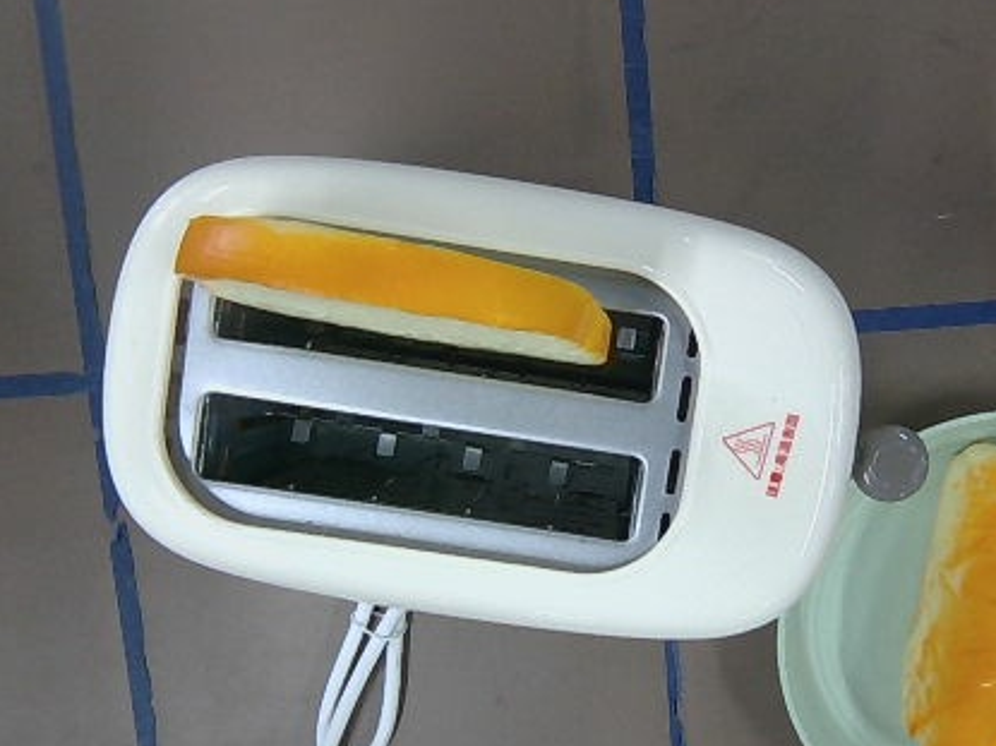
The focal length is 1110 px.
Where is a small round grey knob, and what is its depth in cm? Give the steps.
Position in the image: (891, 464)
Endpoints: (891, 425), (891, 502)
Size in the image = 502 − 425 = 77 px
Actual size ≈ 2.4 cm
Distance from the camera = focal length × actual size / size in the image = 1110 × 2.4 / 77 = 34.6 cm
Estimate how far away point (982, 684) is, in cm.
45.8
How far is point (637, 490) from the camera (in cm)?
33.0
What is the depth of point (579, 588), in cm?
32.7
